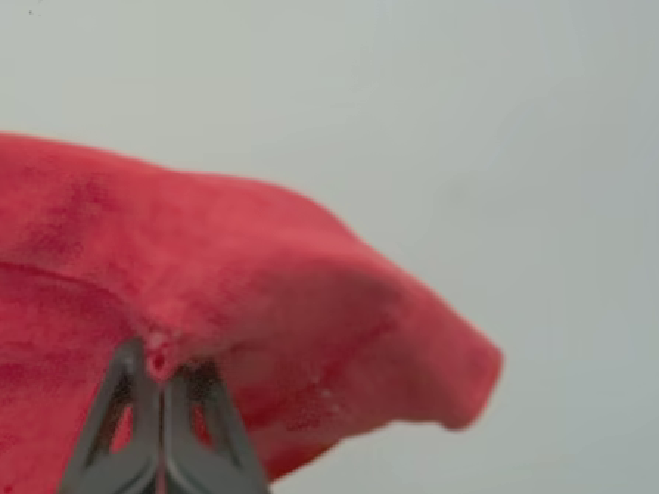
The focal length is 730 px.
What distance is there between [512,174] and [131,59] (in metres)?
0.291

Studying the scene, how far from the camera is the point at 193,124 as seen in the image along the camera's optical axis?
0.556m

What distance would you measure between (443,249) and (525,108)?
4.36 inches

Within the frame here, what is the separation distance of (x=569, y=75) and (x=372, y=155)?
136 millimetres

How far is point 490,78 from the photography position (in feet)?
1.792

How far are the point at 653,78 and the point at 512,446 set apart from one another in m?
0.279

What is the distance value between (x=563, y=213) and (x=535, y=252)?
0.108ft

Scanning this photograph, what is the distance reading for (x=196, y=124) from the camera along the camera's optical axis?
556 millimetres

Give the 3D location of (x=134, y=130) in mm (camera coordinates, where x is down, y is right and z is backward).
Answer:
(-93, -151, -558)

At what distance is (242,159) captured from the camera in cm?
56.2

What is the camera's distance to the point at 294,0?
53.7 centimetres

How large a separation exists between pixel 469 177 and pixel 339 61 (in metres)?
0.125

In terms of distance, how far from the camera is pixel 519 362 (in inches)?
22.95

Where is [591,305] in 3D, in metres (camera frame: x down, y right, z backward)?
(0.045, 0.185, -0.576)

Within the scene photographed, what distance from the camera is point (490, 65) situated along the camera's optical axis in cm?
54.4

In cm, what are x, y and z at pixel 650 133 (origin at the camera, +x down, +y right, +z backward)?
(-7.4, 21.0, -55.1)

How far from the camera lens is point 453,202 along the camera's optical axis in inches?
22.23

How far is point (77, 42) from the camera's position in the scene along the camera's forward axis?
54.5cm
